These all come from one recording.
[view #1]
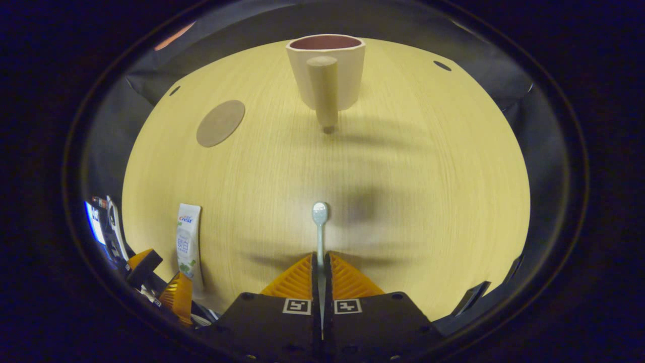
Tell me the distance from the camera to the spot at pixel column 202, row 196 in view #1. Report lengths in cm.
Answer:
16.5 cm
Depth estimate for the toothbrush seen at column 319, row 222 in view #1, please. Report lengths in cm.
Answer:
14.2 cm
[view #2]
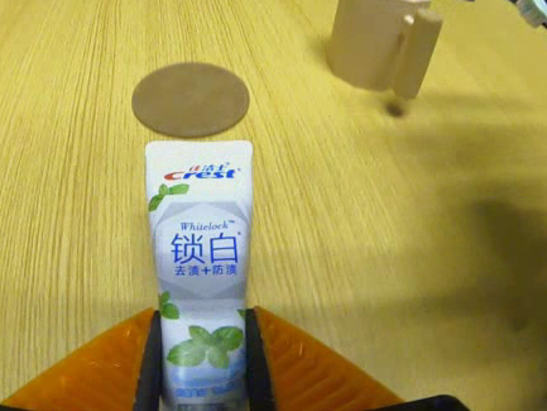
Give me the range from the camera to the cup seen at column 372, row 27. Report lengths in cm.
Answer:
25.8 cm
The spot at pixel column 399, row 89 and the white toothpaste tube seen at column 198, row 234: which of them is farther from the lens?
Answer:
the spot at pixel column 399, row 89
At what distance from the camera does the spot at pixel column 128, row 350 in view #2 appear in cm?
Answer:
11.3 cm
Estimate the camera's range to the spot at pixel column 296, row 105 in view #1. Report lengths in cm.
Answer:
17.8 cm
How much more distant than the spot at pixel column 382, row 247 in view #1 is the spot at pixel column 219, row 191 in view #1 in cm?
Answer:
2.8 cm
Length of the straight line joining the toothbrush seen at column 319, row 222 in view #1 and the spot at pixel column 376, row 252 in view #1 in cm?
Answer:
6.0 cm
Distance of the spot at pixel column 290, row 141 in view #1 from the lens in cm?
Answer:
16.6 cm
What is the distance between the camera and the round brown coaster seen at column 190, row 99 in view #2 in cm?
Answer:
26.5 cm
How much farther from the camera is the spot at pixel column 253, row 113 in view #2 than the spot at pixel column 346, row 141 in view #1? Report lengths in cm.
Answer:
10.8 cm
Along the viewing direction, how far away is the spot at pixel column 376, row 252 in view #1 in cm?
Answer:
13.6 cm
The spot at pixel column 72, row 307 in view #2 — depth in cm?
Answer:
17.3 cm
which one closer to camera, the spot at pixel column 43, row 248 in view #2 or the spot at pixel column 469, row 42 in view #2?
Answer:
the spot at pixel column 43, row 248 in view #2
